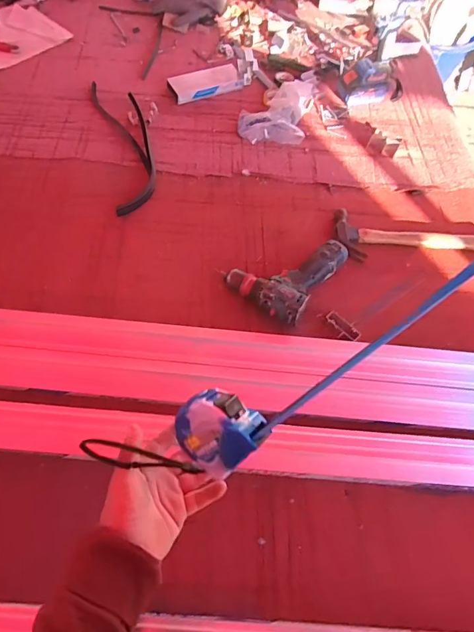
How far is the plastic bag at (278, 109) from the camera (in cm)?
102.4
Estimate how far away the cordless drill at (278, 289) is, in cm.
78.9
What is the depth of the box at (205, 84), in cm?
106.3
